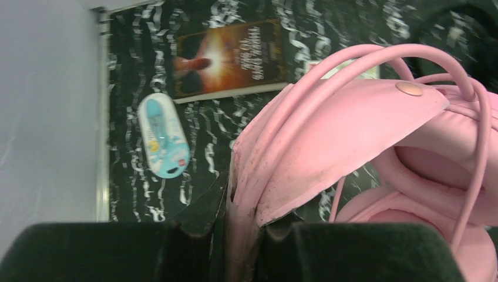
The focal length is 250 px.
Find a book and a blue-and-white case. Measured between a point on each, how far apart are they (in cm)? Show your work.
Book: pixel (232, 59), depth: about 46.9 cm
Blue-and-white case: pixel (164, 137), depth: about 47.0 cm
Gap in the image plane: about 19.2 cm
Depth gap = 47.0 - 46.9 = 0.1 cm
Distance = sqrt(gap in the image plane^2 + depth gap^2) = sqrt(19.2^2 + 0.1^2) = 19.2 cm
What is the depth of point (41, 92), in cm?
43.1
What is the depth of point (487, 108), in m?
0.120
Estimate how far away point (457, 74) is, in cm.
11.4
